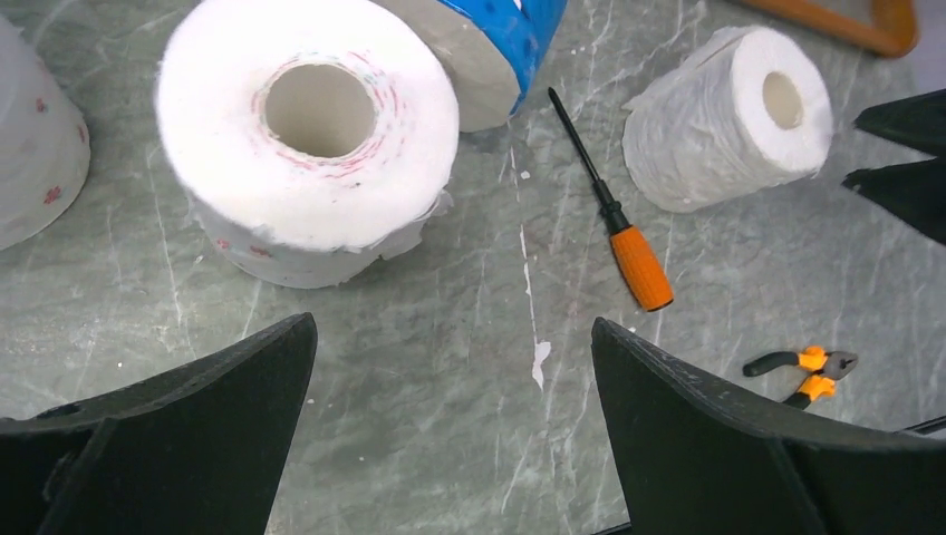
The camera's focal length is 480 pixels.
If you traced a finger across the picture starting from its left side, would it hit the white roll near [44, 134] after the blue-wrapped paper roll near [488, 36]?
no
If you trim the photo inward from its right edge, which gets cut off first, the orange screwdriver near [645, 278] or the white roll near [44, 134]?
the orange screwdriver
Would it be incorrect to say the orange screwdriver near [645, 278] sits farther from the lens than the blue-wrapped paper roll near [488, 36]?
no
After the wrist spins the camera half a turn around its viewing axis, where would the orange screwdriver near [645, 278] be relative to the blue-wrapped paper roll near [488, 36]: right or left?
left
